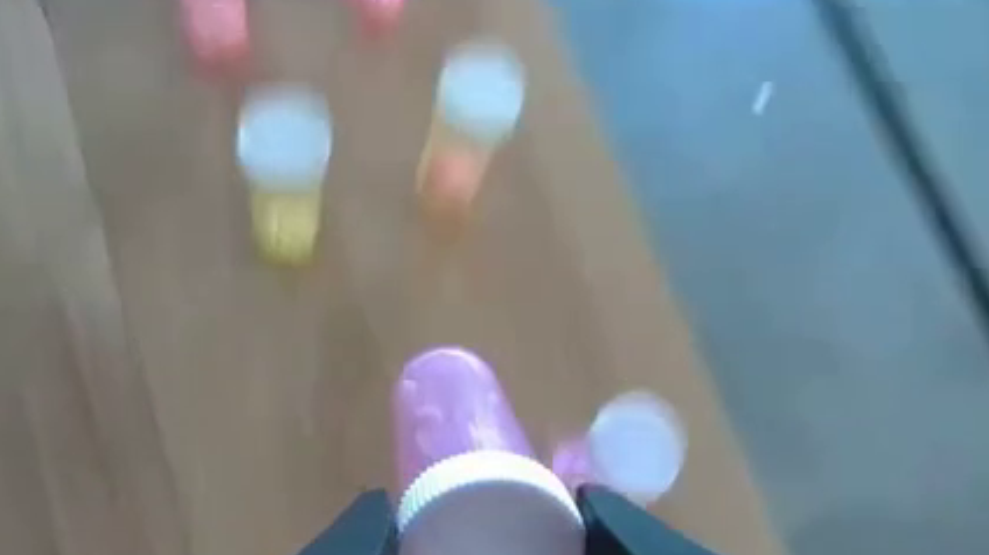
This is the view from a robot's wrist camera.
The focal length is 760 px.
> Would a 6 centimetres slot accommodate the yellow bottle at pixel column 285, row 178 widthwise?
Yes
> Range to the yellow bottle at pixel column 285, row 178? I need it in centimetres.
I'd estimate 21.4 centimetres.
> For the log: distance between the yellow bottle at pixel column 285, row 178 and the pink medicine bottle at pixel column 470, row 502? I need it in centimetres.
Roughly 14.7 centimetres in a straight line.
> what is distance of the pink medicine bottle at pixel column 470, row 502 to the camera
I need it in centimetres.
Its depth is about 9.5 centimetres.
